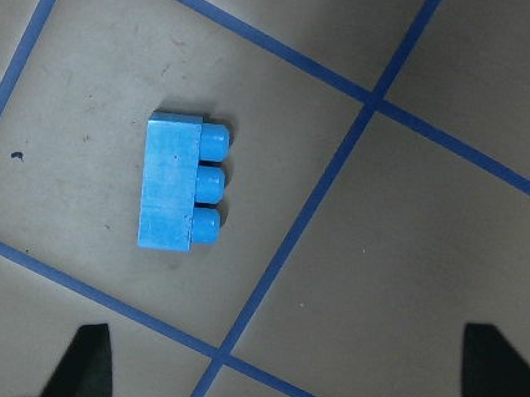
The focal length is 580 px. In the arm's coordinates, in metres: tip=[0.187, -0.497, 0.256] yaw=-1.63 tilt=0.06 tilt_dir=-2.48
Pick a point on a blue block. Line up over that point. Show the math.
Blue block: pixel (178, 186)
Going straight down, the gripper lands at: (249, 142)
Gap right in the picture ≈ -0.053 m
Gap up in the picture ≈ -0.024 m
Picture right, in the arm's axes = (cos(yaw), sin(yaw)) = (cos(-1.63), sin(-1.63)) = (-0.059, -0.998)
Picture up, in the arm's axes = (-sin(yaw), cos(yaw)) = (0.998, -0.059)
Move = gap right × picture right + gap up × picture up = -0.053 × (-0.059, -0.998) + (-0.024) × (0.998, -0.059) = (-0.021, 0.054) m
New position = tip + move = (0.187, -0.497) + (-0.021, 0.054) = (0.166, -0.443) m
Distance to move = √((-0.021)² + 0.054²) = 0.058 m
Lined up to begin with (within 0.02 m)? 0.058 ≥ 0.02, so no
